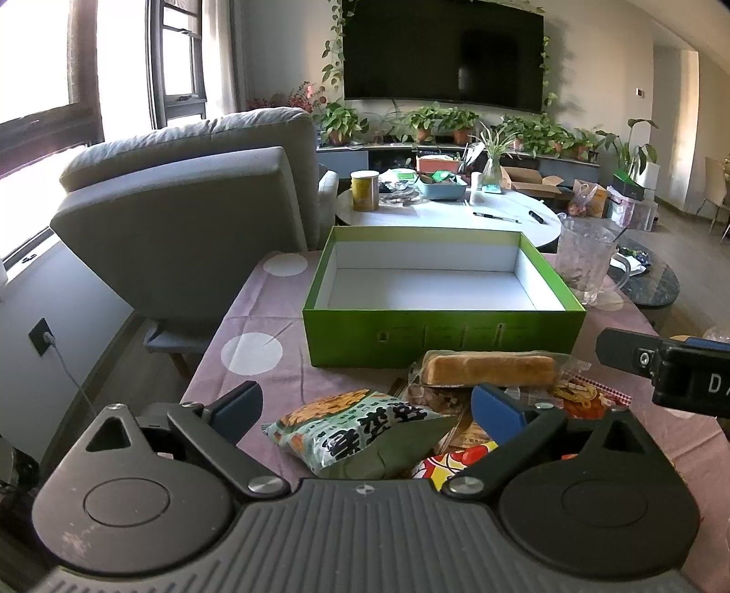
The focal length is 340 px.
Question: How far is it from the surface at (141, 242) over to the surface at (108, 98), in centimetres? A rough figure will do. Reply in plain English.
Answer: The distance from the surface at (141, 242) to the surface at (108, 98) is 112 centimetres.

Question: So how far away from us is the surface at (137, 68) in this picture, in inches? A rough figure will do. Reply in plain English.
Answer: The distance from the camera to the surface at (137, 68) is 44 inches.

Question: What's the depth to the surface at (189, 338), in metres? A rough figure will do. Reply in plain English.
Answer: In camera coordinates, the surface at (189, 338) has a depth of 0.88 metres.

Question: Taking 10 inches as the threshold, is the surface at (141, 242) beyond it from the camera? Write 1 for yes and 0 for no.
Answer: 1

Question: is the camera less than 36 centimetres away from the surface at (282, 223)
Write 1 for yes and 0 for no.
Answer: 0

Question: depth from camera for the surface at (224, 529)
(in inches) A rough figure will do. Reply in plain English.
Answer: The surface at (224, 529) sits 2 inches from the camera.

